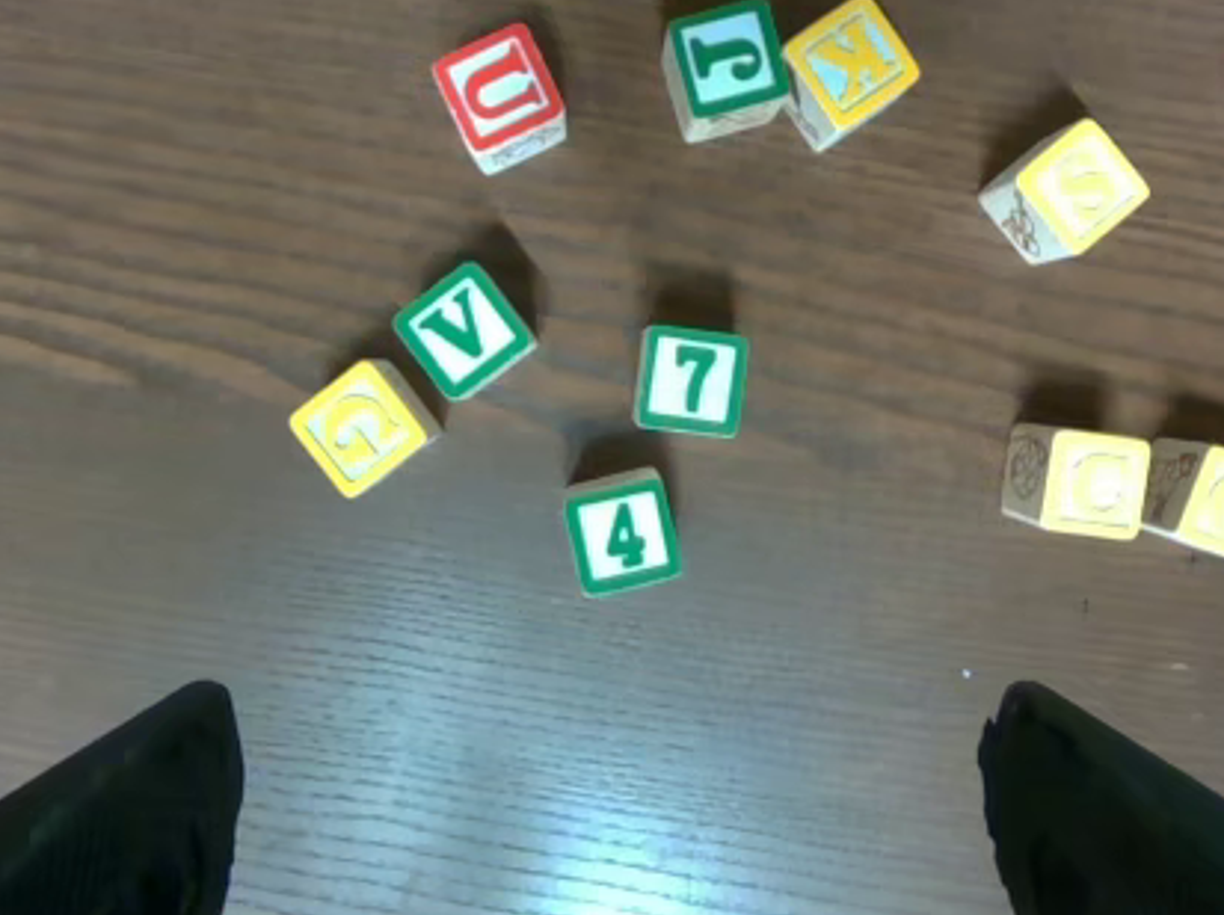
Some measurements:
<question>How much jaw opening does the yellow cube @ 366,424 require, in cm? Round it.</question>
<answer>3</answer>
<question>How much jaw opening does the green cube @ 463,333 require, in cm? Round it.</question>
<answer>3</answer>
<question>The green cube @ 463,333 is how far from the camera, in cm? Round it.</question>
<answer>28</answer>
